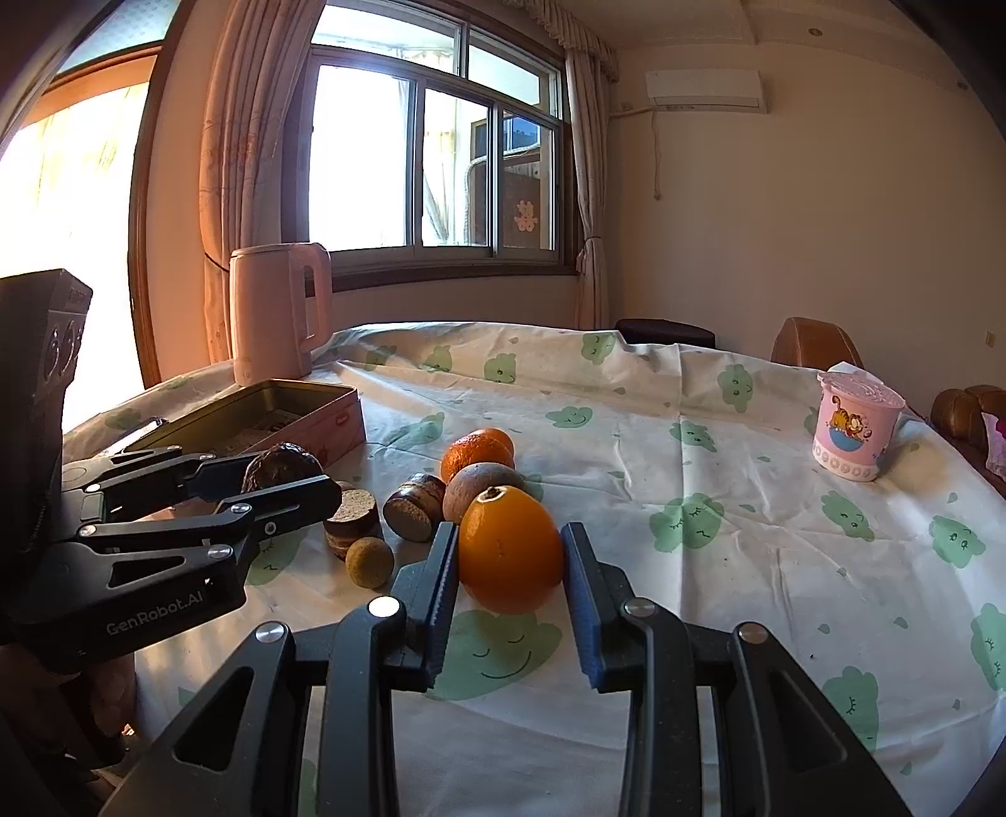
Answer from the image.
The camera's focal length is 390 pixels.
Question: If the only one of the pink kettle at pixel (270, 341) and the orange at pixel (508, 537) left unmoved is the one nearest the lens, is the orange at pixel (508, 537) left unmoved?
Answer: yes

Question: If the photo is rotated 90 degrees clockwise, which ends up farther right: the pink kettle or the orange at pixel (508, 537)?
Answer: the pink kettle

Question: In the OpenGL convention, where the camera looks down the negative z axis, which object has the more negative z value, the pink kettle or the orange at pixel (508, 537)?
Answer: the pink kettle

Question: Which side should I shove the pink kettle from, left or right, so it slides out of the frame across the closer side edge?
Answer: right

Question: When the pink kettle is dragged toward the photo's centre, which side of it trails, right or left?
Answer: left

